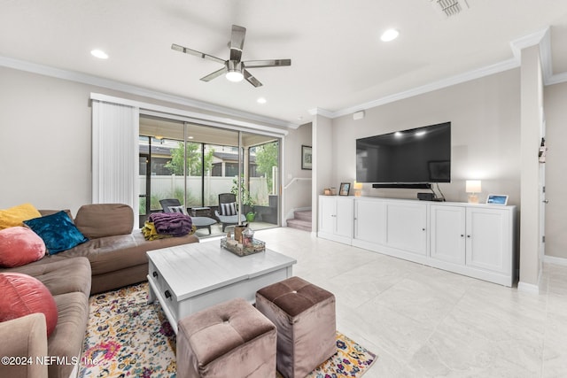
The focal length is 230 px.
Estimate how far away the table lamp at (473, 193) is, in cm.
295.5
